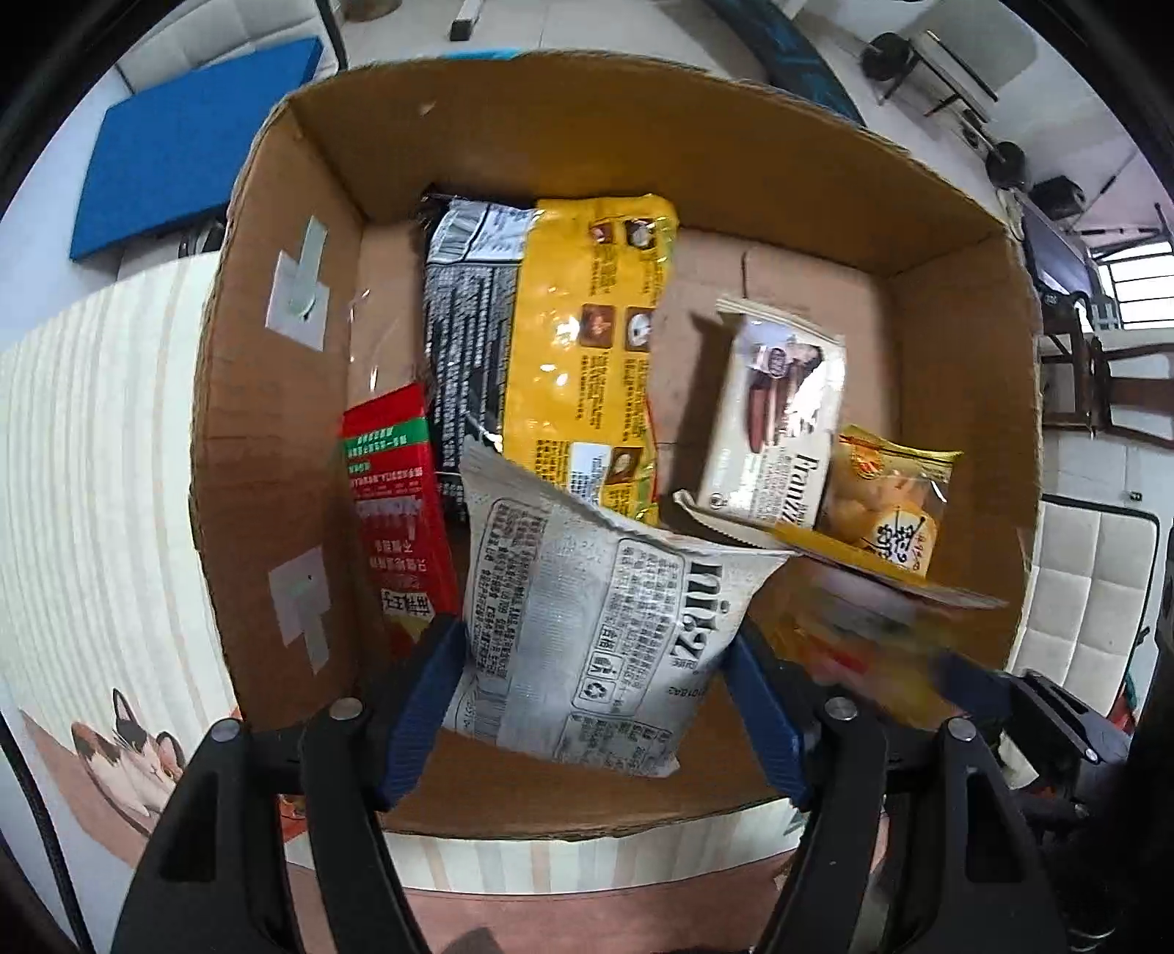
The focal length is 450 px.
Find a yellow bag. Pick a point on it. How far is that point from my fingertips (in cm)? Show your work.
Where the fingertips would meet: at (589, 610), depth ≈ 13.1 cm
Yellow bag: at (588, 353), depth ≈ 16.0 cm
Ahead = object depth - fingertip depth = 16.0 - 13.1 = 2.9 cm
Right of the fingertips ≈ -0.1 cm
Down from the fingertips ≈ -8.6 cm
Total distance = √(ahead² + right² + down²) = √(2.9² + (-0.1)² + (-8.6)²) = 9.1 cm
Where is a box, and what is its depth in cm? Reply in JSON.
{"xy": [947, 382], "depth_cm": 19.2}
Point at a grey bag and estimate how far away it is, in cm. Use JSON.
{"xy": [595, 632], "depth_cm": 9.8}
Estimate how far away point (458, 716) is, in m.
0.107
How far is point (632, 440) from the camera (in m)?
0.170
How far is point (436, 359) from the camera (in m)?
0.156
